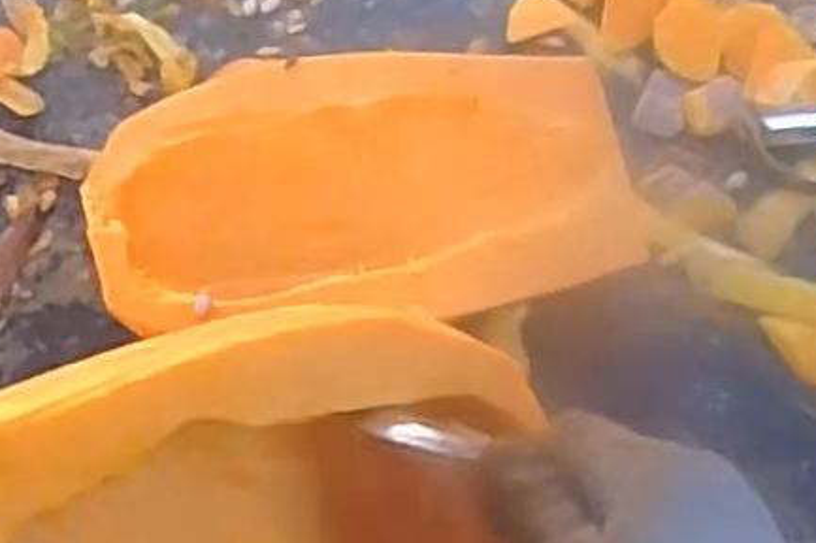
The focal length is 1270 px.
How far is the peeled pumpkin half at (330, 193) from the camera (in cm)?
55.6
